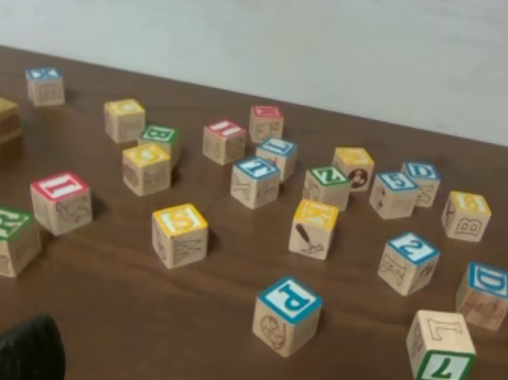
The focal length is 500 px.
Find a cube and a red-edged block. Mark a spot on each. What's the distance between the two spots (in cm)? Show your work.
Cube: pixel (181, 231), depth ≈ 33.4 cm
Red-edged block: pixel (60, 190), depth ≈ 35.0 cm
Difference in the image plane ≈ 9.5 cm
Depth difference = 35.0 - 33.4 = 1.6 cm
Straight-line distance = sqrt(difference in the image plane^2 + depth difference^2) = sqrt(9.5^2 + 1.6^2) = 9.6 cm
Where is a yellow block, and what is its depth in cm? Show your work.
Pixel: (317, 213)
Opposite edges: (298, 209), (335, 219)
Size in the image = sqrt((335 - 298)^2 + (219 - 209)^2) = 38 px
Physical size ≈ 2.9 cm
Distance = focal length * physical size / size in the image = 500 * 2.9 / 38 = 38.2 cm
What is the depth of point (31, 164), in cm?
42.4
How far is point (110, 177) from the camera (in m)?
0.428
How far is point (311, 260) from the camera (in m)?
0.378
